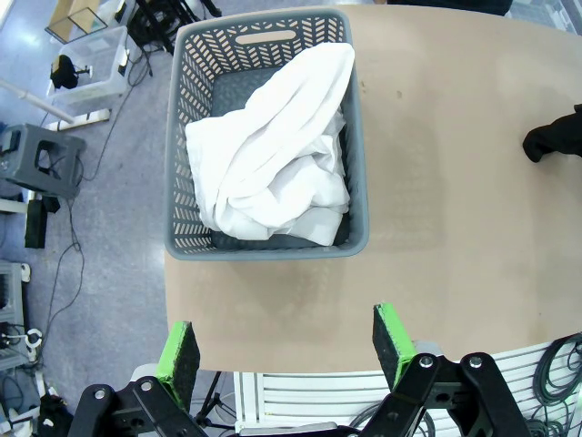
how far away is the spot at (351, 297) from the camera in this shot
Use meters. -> It's roughly 0.448 meters from the lens.
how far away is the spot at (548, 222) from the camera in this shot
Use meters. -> It's roughly 0.415 meters from the lens.
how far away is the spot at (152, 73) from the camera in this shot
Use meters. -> It's roughly 1.506 meters from the lens.
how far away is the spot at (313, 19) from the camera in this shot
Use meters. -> It's roughly 0.364 meters from the lens.
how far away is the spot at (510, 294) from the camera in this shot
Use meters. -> It's roughly 0.416 meters from the lens.
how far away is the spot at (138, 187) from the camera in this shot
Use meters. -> It's roughly 1.453 meters from the lens.
